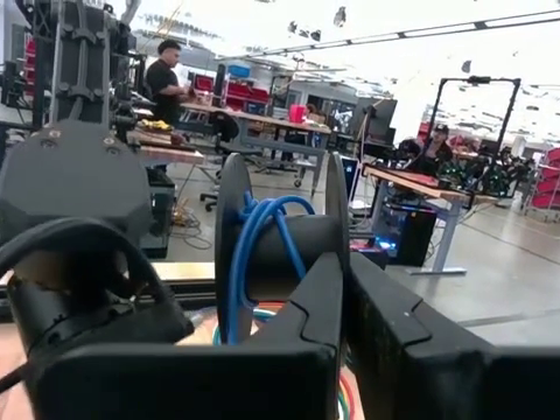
(1) Which sits further from the lens, the surface at <232, 47> or the surface at <307, 266>?
Solution: surface at <232, 47>
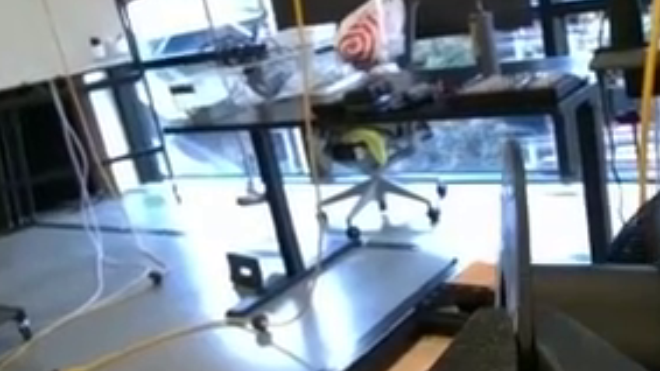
(2) Which sits further from the lens, the surface at <325, 85> or the surface at <635, 50>?
Solution: surface at <325, 85>
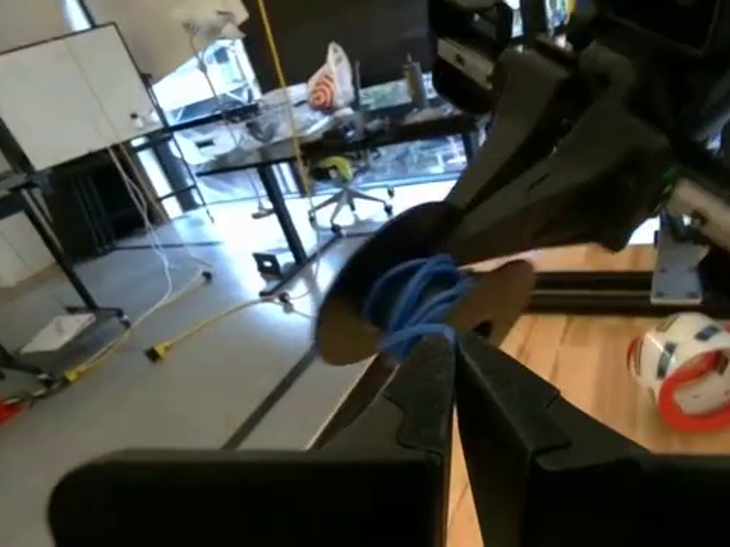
(3) Which sits further from the lens, the surface at <155, 426> or the surface at <653, 318>?
Solution: surface at <155, 426>
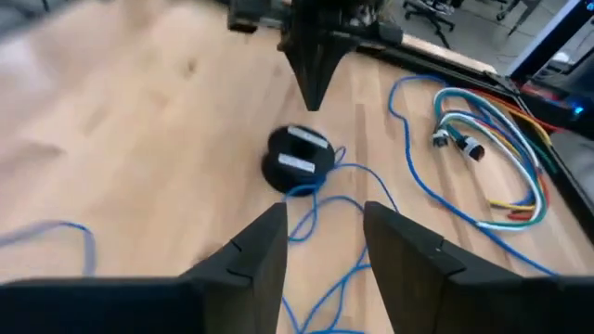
(4) Which sits further from the lens, the surface at <393, 172> or the surface at <56, 153>?
Solution: surface at <393, 172>
